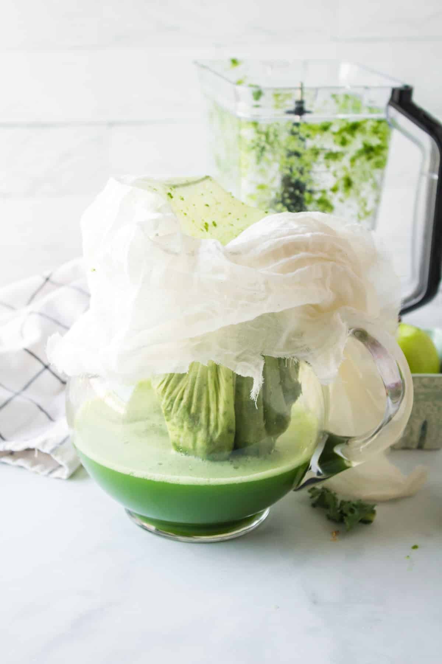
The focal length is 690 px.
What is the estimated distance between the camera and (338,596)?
48cm

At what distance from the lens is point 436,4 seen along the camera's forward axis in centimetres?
120

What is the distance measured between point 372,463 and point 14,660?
31cm

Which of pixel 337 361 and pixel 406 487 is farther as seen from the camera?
pixel 406 487

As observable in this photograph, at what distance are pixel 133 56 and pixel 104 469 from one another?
950 millimetres

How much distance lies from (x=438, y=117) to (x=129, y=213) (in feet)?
3.33

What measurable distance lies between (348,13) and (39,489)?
988 millimetres

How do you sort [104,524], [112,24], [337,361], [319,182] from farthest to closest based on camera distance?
1. [112,24]
2. [319,182]
3. [104,524]
4. [337,361]

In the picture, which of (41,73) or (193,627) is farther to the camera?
(41,73)

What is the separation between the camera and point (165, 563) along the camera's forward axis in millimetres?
506

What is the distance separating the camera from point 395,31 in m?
1.22

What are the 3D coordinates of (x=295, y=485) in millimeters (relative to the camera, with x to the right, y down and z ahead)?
(54, 112, 508)

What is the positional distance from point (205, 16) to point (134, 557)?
983 mm

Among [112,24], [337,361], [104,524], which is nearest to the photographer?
[337,361]

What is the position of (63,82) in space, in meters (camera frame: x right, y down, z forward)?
(-0.28, -0.45, 1.25)

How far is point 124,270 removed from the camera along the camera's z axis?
1.40 feet

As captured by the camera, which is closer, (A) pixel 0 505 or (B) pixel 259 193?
(A) pixel 0 505

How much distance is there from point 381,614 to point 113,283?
0.28 meters

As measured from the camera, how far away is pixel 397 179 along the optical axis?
4.42 feet

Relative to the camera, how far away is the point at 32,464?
0.64 metres

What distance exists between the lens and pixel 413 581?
0.49 metres

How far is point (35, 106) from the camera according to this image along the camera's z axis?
4.17 ft

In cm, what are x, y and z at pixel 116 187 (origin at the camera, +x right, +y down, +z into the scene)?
(-7, -9, 45)
